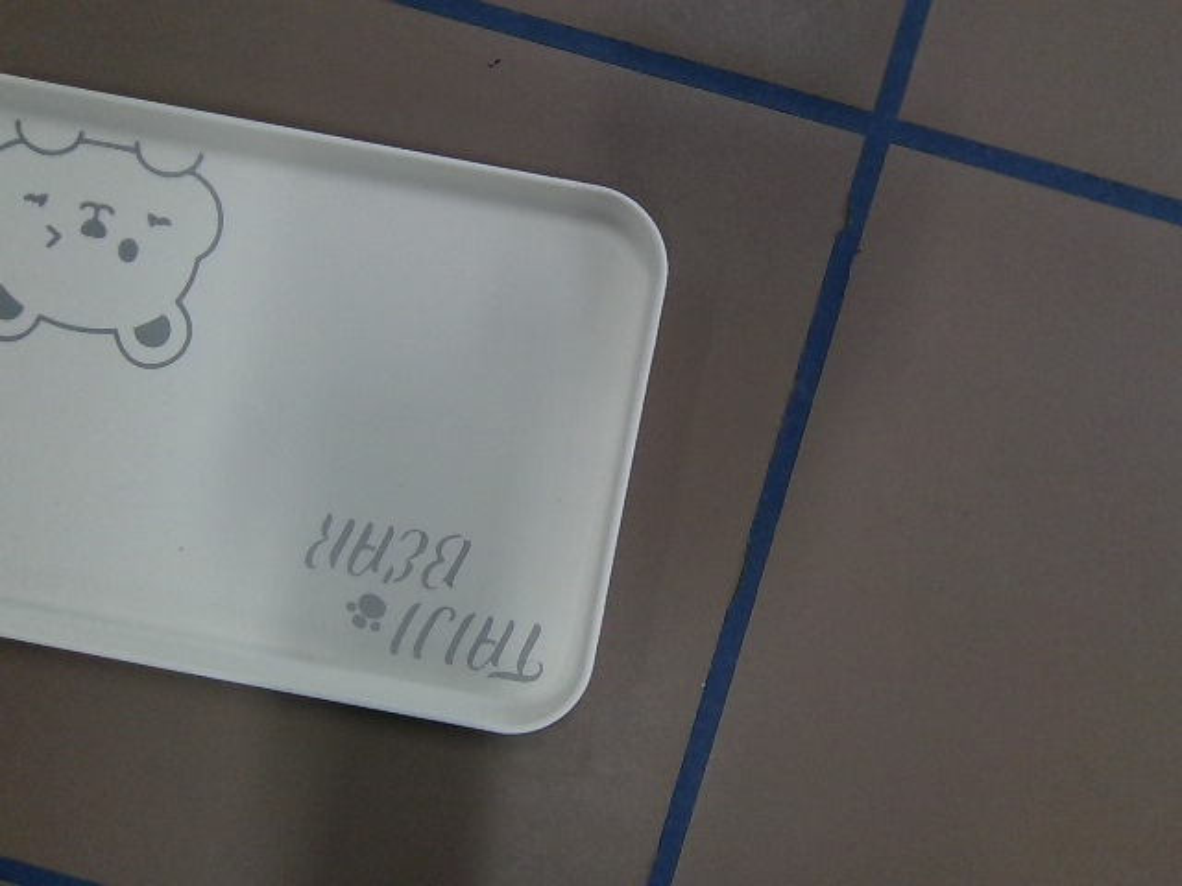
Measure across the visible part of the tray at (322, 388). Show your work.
Actual size ≈ 22.6 cm
Edges: (239, 681), (340, 138)
Size in pixels = √((340 − 239)² + (681 − 138)²) = 552 px
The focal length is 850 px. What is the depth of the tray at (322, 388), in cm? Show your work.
Depth = focal length × actual size / size in pixels = 850 × 22.6 / 552 = 34.8 cm
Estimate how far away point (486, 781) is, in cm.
35.7
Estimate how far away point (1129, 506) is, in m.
0.35
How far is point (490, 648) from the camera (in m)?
0.35
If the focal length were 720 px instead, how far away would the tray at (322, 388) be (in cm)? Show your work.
Depth = focal length × actual size / size in pixels = 720 × 22.6 / 552 = 29.5 cm
